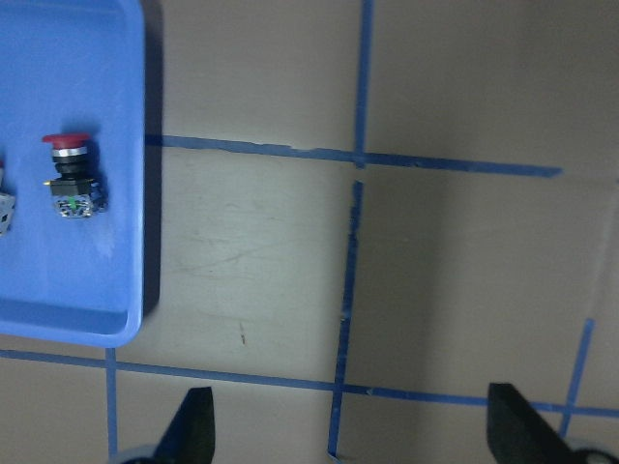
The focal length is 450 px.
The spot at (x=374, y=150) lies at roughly 38.2 centimeters from the camera.
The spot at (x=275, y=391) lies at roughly 44.8 centimeters from the camera.
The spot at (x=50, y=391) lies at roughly 45.7 centimeters from the camera.
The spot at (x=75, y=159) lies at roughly 37.8 centimeters from the camera.
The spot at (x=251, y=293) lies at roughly 42.1 centimeters from the camera.
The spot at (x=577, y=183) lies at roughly 38.4 centimeters from the camera.
